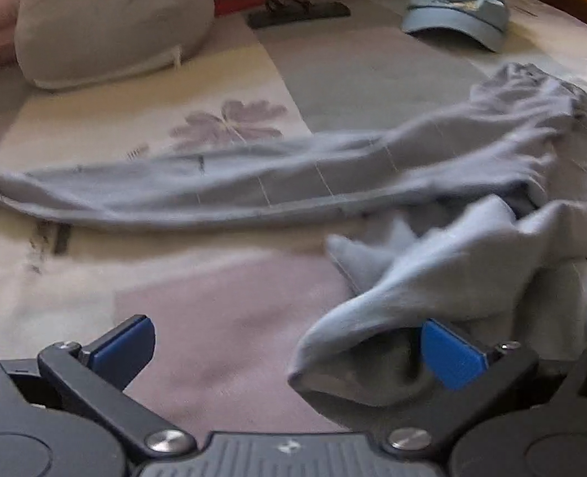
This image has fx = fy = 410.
The real-world distance between the blue cap near (457, 13) and the grey cushion near (112, 10) is approximately 48cm.
Measured point to point, the grey trousers near (404, 175) and the surface at (55, 47) are 48cm apart.
Going straight from the surface at (172, 253) to the bed near (209, 292) covers 4cm.
